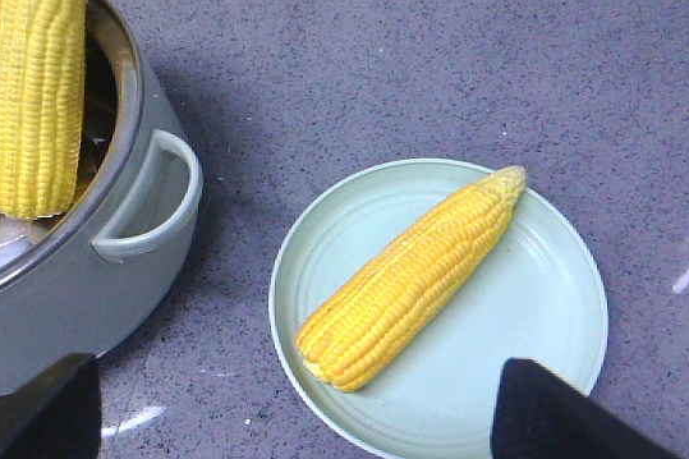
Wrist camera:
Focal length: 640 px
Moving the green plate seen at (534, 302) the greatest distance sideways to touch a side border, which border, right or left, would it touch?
left
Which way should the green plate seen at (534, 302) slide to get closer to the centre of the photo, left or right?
left
